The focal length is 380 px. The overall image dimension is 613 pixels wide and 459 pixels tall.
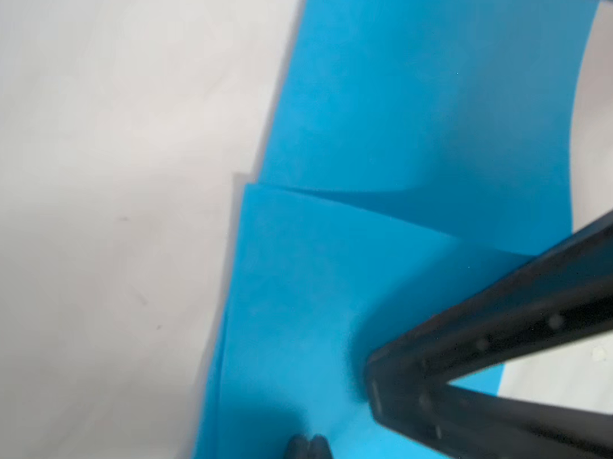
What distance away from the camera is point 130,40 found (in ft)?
0.243

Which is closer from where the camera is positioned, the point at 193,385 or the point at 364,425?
the point at 193,385

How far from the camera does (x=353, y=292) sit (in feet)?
0.327

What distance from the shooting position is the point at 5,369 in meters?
0.070

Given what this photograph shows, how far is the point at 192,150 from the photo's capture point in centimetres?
8.0

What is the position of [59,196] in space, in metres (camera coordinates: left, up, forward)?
(0.046, 0.006, 0.071)

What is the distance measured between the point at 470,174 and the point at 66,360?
0.108 m

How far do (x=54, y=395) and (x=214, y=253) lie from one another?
40 millimetres

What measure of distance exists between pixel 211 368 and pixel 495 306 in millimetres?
64

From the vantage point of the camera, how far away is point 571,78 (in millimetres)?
128

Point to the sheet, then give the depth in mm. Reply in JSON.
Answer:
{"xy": [387, 118], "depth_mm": 98}

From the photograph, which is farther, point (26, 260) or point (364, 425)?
point (364, 425)

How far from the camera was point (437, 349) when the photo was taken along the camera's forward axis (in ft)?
0.283

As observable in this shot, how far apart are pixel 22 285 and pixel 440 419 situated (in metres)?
0.091

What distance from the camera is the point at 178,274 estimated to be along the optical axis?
0.267 feet

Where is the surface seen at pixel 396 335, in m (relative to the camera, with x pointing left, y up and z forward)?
(-0.025, -0.028, 0.107)

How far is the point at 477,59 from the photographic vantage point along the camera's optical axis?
0.107 meters
